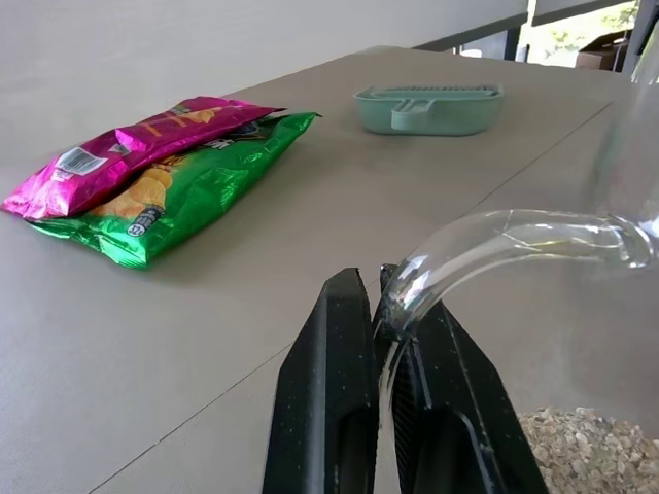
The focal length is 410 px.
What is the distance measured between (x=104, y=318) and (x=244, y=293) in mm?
72

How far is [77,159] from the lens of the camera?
0.29 m

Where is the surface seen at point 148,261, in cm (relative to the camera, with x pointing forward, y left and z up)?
(23.1, 10.4, -0.8)

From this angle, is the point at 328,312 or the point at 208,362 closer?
the point at 328,312

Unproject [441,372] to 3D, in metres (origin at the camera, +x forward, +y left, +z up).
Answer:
(0.064, -0.018, -0.020)

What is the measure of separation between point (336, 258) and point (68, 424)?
14.1cm

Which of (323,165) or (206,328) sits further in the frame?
(323,165)

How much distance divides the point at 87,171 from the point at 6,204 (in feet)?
0.33

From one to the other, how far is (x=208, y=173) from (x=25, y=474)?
193 millimetres

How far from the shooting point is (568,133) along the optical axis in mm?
332

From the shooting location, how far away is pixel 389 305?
0.07m

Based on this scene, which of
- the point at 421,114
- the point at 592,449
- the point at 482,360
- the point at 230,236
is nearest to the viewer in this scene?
the point at 482,360

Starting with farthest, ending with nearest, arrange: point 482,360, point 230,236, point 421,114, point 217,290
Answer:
point 421,114
point 230,236
point 217,290
point 482,360

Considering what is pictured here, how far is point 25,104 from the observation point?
1.462 feet

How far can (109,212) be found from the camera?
25.8cm

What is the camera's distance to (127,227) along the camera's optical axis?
245mm

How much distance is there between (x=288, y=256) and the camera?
0.23 metres

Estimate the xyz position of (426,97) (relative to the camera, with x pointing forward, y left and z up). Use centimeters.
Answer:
(37.2, -8.9, 13.9)

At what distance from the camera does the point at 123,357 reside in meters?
0.18

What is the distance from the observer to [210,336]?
188 mm

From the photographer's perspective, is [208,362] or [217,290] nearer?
[208,362]

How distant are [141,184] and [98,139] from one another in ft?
0.23

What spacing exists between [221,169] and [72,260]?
112 millimetres
